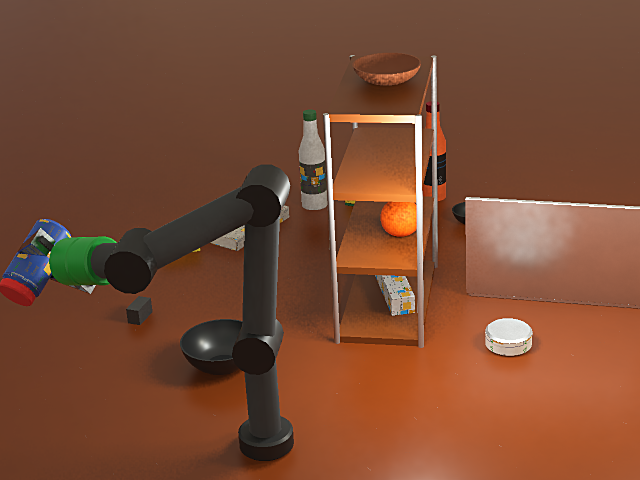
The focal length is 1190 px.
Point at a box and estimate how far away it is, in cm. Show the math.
Pixel: (397, 294)
Endpoints: (385, 297), (410, 287)
Apparent size = √((410 − 385)² + (297 − 287)²) = 27 px
True size ≈ 5.3 cm
Distance = focal length × true size / apparent size = 1190 × 5.3 / 27 = 233.6 cm
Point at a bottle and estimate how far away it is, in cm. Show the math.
Pixel: (312, 165)
Endpoints: (309, 110), (314, 209)
Apparent size = √((314 − 309)² + (209 − 110)²) = 99 px
True size ≈ 23.6 cm
Distance = focal length × true size / apparent size = 1190 × 23.6 / 99 = 283.7 cm
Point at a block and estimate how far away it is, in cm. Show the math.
Pixel: (139, 310)
Endpoints: (128, 322), (150, 299)
Apparent size = √((150 − 128)² + (322 − 299)²) = 32 px
True size ≈ 6.3 cm
Distance = focal length × true size / apparent size = 1190 × 6.3 / 32 = 234.3 cm
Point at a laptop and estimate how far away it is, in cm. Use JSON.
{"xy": [553, 252], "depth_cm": 226.8}
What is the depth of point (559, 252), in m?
2.265
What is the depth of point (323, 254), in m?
2.560
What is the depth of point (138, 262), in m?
1.656
